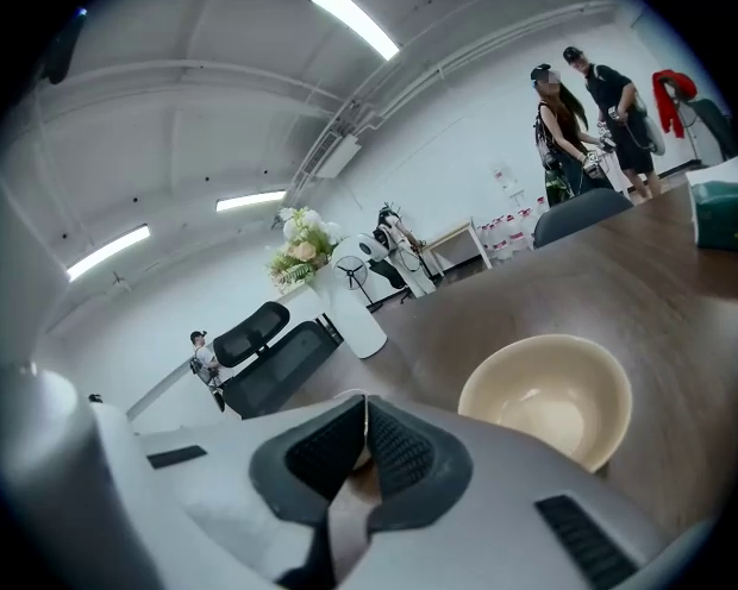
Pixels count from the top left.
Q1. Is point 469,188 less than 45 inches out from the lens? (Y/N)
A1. N

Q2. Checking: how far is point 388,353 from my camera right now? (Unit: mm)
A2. 372 millimetres

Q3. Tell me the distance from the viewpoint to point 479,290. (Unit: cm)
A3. 36.2 centimetres

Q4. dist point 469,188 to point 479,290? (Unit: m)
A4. 2.834 metres

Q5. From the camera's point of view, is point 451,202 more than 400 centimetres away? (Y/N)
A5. N

